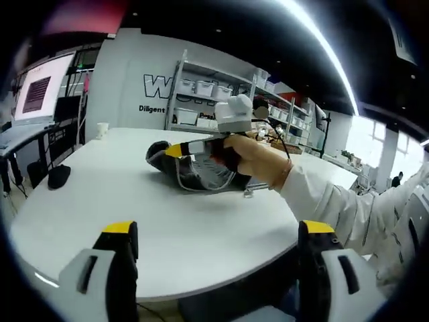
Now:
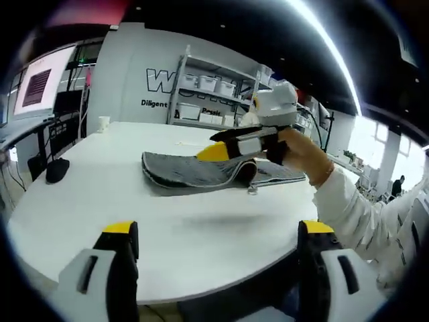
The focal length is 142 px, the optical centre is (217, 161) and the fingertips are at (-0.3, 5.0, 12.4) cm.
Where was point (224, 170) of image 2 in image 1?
[221, 174]
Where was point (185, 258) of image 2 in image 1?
[183, 256]
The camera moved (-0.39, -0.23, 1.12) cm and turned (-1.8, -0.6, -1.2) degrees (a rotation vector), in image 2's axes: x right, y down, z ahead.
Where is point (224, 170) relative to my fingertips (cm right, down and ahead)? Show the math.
Match in image 1: (221, 174)
Lens distortion: small
Corrected for the turn = (221, 174) rotated by (1.8, 0.6, 1.2) degrees = (222, 170)
Shift in x = 222 - 224 = -2 px, too small to triangulate
Depth by eye ≈ 38.7 cm
Right of the camera ≈ 2.1 cm
Down from the camera ≈ 2.6 cm
From the fingertips = (right, down, depth) - fingertips = (2.1, 2.6, 38.7) - (-0.3, 5.0, 12.4) = (2.4, -2.4, 26.3) cm
Between the fingers? no
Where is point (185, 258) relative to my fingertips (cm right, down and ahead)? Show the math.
Match in image 1: (183, 256)
Lens distortion: too large to triangulate
Depth by eye ≈ 14.3 cm
Right of the camera ≈ -4.0 cm
Down from the camera ≈ 12.1 cm
From the fingertips = (right, down, depth) - fingertips = (-4.0, 12.1, 14.3) - (-0.3, 5.0, 12.4) = (-3.7, 7.1, 1.9) cm
Between the fingers? no
